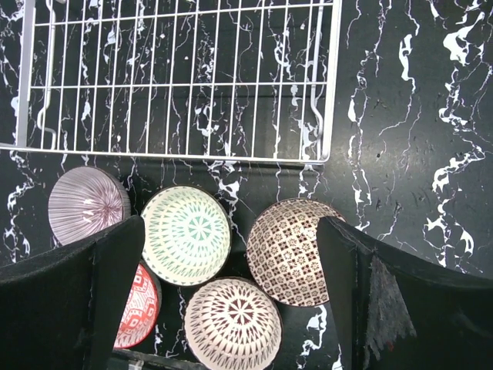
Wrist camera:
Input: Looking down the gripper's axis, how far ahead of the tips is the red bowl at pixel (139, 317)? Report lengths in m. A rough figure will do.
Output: ~0.04 m
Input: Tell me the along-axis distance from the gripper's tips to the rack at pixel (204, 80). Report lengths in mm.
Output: ~282 mm
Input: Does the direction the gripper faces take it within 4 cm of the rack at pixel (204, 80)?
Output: no
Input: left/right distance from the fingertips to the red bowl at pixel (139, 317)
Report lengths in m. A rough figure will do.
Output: left by 0.14 m
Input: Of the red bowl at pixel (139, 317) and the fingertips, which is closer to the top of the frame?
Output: the fingertips
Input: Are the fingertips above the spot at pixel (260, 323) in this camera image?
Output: yes
